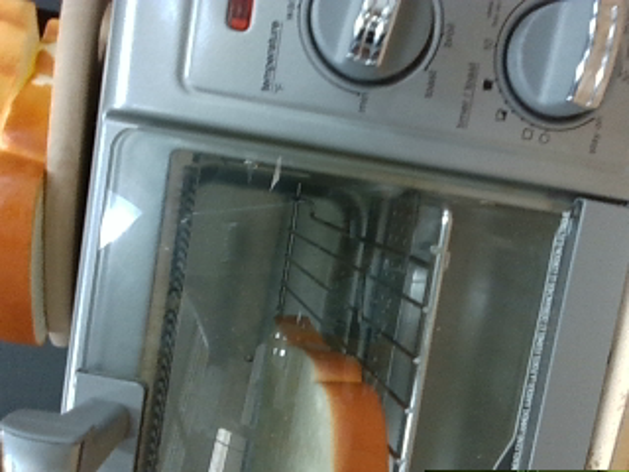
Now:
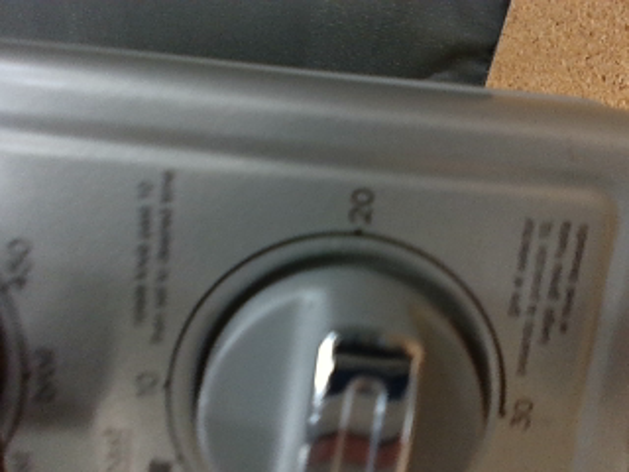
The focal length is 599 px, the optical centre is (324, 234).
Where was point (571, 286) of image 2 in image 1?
out of view
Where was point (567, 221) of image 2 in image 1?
out of view
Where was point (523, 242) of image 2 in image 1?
out of view
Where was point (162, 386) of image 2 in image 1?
[493, 45]
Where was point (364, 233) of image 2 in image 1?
out of view
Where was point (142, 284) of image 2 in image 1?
[492, 0]
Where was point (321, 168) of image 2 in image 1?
out of view
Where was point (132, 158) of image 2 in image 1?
out of view
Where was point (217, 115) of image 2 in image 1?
out of view
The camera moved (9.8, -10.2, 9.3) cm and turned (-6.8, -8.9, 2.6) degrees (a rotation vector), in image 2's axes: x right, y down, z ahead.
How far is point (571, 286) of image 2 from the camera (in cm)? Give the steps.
Same point in image 1: out of view, so can't triangulate
Depth by eye ≈ 7.7 cm
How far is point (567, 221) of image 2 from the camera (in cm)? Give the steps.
Same point in image 1: out of view, so can't triangulate
Depth by eye ≈ 7.5 cm
